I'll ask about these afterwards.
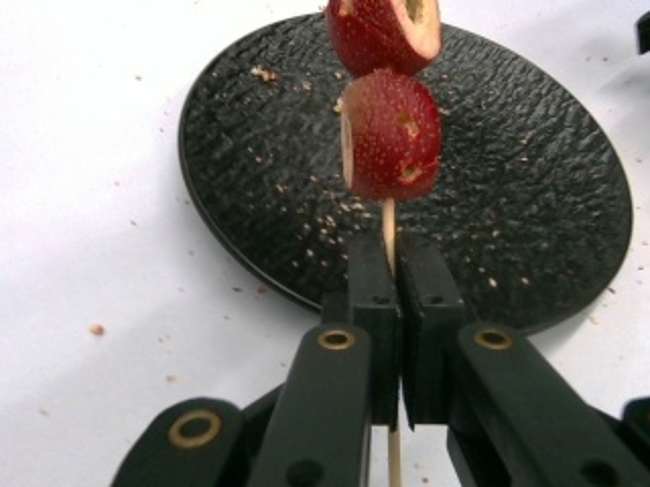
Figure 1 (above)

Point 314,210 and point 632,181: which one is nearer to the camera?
Point 314,210
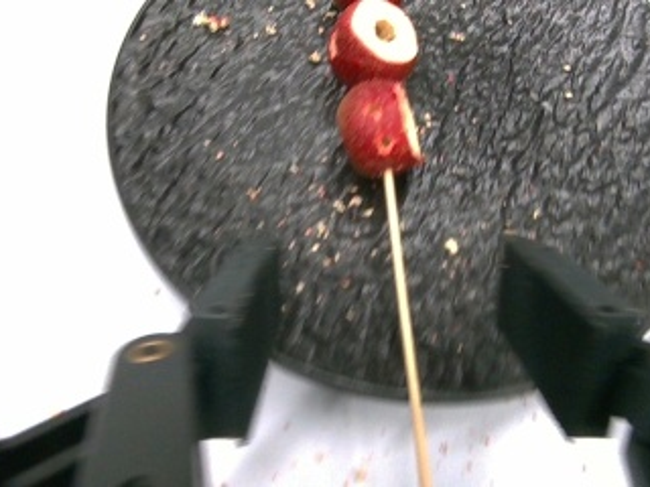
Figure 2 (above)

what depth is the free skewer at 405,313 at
12.5 cm
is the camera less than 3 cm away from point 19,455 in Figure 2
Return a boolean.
False
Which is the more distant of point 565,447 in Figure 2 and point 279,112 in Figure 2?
Point 279,112 in Figure 2
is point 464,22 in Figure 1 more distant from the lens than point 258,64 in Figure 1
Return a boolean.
True
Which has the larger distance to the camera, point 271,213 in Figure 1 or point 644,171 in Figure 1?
Point 644,171 in Figure 1
